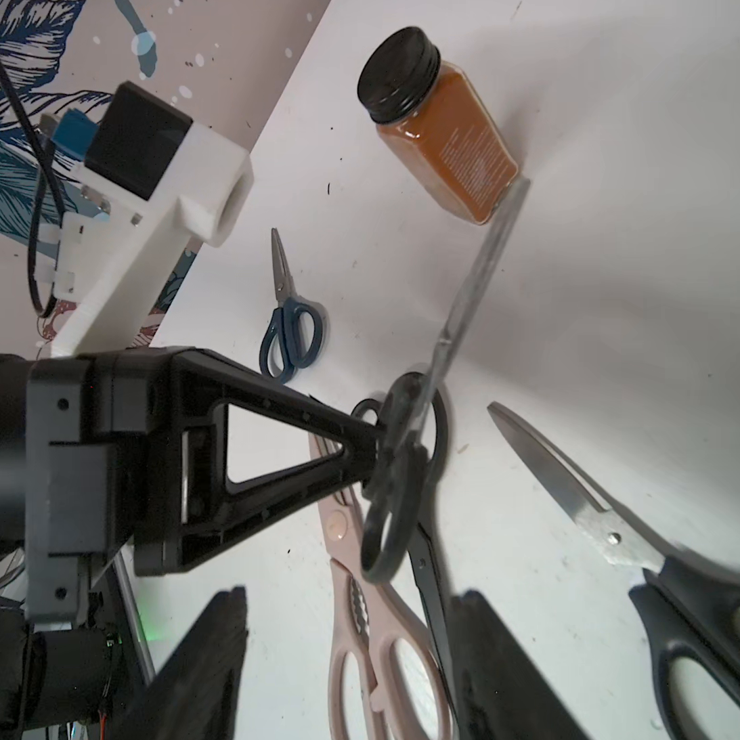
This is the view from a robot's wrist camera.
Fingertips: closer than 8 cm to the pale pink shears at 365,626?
No.
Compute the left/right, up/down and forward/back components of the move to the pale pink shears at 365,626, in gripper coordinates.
1.3 cm to the right, then 15.1 cm down, then 10.0 cm forward.
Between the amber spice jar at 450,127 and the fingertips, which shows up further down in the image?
The fingertips.
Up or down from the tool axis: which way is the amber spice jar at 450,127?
Up.
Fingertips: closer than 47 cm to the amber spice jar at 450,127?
Yes.
